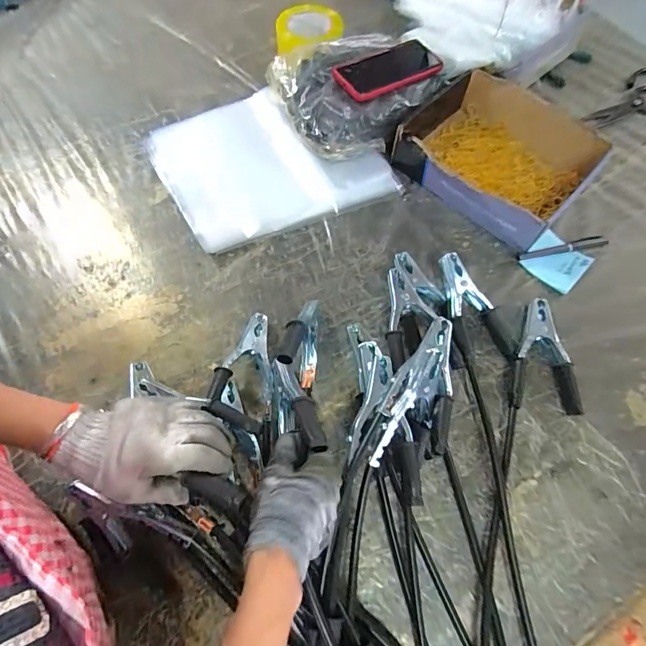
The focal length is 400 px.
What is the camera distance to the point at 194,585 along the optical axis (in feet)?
1.335

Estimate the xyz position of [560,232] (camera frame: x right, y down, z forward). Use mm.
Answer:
(338, -128, 577)

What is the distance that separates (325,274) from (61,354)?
14.35 inches

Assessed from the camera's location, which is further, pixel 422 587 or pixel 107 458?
pixel 422 587

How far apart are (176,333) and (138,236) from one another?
0.173 metres

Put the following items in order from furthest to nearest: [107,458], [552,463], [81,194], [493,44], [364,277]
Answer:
[493,44], [81,194], [364,277], [552,463], [107,458]

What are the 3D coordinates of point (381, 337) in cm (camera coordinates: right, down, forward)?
(7.5, 1.9, 52.0)

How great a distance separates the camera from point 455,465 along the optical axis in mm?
459

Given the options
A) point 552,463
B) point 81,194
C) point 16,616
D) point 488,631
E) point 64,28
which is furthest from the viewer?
point 64,28

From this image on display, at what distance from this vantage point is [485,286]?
556 mm

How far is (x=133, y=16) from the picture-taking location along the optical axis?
80.1 centimetres

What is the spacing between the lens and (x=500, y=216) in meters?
0.546

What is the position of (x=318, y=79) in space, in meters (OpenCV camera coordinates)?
(-0.007, -0.371, 0.614)

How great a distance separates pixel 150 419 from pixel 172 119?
54.8 cm

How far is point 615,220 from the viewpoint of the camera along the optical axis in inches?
23.34

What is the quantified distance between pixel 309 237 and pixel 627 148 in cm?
52.5

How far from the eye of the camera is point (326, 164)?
0.619 m

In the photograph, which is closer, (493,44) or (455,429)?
(455,429)

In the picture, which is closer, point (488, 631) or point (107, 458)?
point (107, 458)

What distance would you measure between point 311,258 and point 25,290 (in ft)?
1.328

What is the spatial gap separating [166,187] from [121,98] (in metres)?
0.257

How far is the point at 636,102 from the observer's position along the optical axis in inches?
26.37

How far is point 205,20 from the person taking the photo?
2.567 ft
